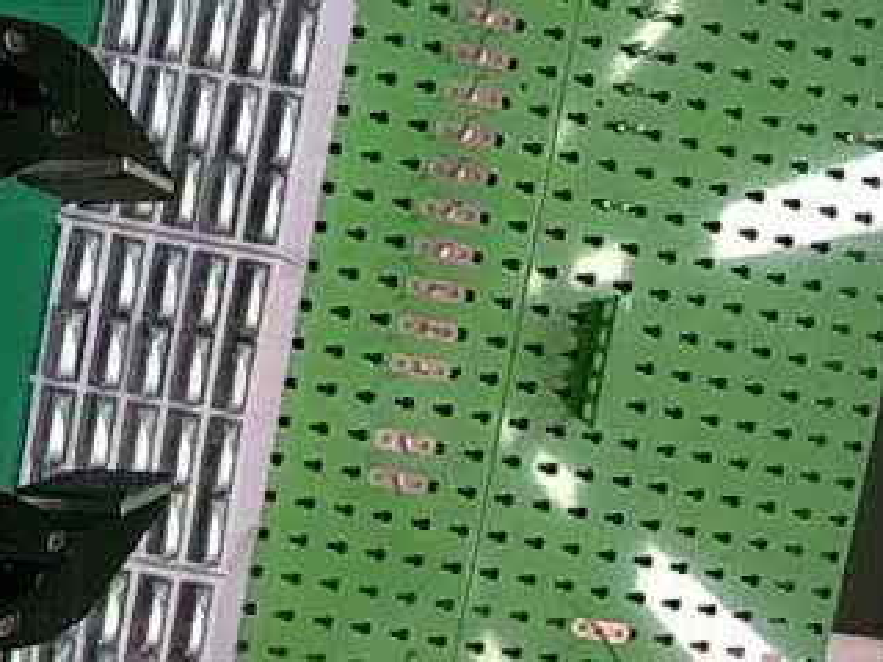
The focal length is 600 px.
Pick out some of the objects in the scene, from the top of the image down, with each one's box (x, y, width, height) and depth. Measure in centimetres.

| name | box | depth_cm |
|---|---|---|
| silver metal part | [453, 41, 60, 31] | 75.2 |
| silver metal part | [444, 80, 61, 30] | 75.2 |
| silver metal part | [436, 121, 63, 28] | 75.3 |
| silver metal part | [428, 157, 66, 31] | 75.4 |
| silver metal part | [419, 199, 64, 27] | 75.5 |
| silver metal part | [414, 237, 63, 28] | 75.6 |
| silver metal part | [408, 276, 61, 27] | 75.8 |
| silver metal part | [397, 314, 64, 28] | 75.7 |
| silver metal part | [389, 353, 64, 28] | 75.9 |
| silver metal part | [375, 428, 64, 30] | 75.9 |
| silver metal part | [367, 466, 63, 30] | 76.0 |
| silver metal part | [571, 618, 61, 27] | 77.4 |

